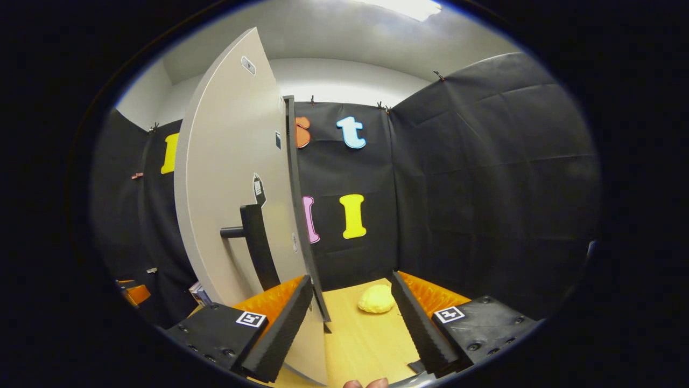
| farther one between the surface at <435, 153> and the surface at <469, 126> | The surface at <435, 153>. |
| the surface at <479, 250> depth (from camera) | 20 in. |
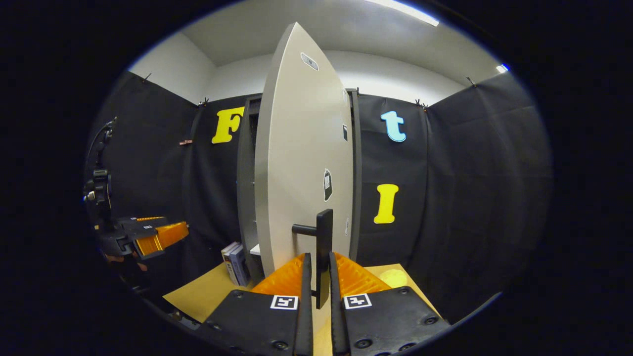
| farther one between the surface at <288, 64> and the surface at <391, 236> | The surface at <391, 236>. |
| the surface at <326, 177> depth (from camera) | 8 in. |
